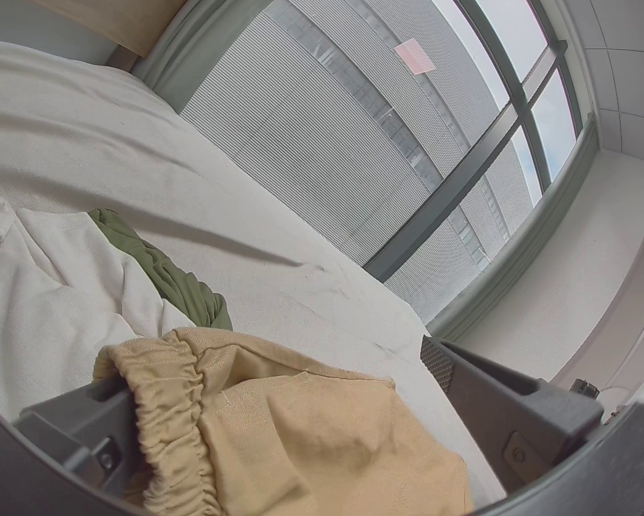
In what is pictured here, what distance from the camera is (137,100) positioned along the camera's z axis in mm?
442

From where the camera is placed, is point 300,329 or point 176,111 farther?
point 176,111

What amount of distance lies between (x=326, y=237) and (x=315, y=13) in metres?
1.150

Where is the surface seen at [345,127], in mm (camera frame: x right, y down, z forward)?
(124, -636, 1042)

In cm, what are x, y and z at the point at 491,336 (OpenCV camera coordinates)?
(137.6, 67.0, 166.4)

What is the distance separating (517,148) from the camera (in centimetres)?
127.6

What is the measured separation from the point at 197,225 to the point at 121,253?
16.8cm

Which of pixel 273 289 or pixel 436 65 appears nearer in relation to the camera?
pixel 273 289

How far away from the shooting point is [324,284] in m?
0.572

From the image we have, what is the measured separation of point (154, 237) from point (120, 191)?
0.074 meters

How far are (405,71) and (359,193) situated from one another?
71.7 centimetres

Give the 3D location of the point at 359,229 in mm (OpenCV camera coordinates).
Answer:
(218, -166, 1356)

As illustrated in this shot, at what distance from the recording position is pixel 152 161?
32.8 cm

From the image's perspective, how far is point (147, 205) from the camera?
24.4 centimetres

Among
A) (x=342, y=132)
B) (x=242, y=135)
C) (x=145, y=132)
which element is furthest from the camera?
(x=342, y=132)

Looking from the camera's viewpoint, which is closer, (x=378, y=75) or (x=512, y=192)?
(x=378, y=75)

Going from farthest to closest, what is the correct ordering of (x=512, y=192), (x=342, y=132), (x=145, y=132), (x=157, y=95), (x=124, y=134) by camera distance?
1. (x=512, y=192)
2. (x=342, y=132)
3. (x=157, y=95)
4. (x=145, y=132)
5. (x=124, y=134)

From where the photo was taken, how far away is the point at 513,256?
1.526 meters

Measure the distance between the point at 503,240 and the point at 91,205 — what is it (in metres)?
2.224

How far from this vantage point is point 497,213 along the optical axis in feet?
4.820

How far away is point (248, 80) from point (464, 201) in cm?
140.2

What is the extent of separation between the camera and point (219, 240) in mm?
336

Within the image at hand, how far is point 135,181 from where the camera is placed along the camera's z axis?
0.254 m
